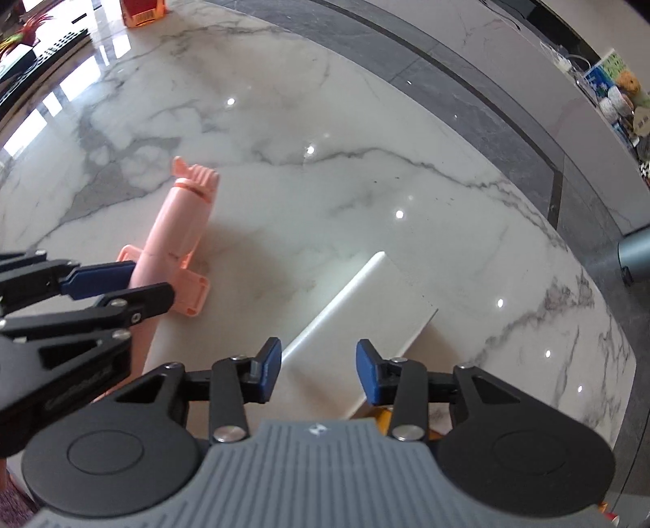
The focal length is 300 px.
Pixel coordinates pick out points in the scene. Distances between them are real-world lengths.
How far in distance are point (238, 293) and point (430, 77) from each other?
1119mm

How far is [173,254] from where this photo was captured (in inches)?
6.73

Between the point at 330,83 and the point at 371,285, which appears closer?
the point at 371,285

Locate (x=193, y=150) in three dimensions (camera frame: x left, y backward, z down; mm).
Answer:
(106, -221, -101)

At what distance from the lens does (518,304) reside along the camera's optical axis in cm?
25.0

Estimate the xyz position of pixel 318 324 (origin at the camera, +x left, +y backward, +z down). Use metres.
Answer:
(0.002, -0.180, 0.031)

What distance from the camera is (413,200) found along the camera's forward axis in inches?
9.84

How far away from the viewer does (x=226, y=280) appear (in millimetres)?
203

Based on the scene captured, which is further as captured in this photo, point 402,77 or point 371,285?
point 402,77

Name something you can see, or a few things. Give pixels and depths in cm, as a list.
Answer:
- flat white lid (366,317): 18.5 cm

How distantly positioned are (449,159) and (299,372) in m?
0.247

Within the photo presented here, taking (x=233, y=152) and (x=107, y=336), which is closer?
(x=107, y=336)

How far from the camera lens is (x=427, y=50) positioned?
95.8 cm

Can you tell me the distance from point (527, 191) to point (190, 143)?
1067 mm

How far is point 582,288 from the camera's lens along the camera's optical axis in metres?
0.282

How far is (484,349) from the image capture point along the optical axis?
9.06 inches

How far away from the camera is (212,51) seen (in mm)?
254

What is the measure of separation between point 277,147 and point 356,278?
0.130 meters
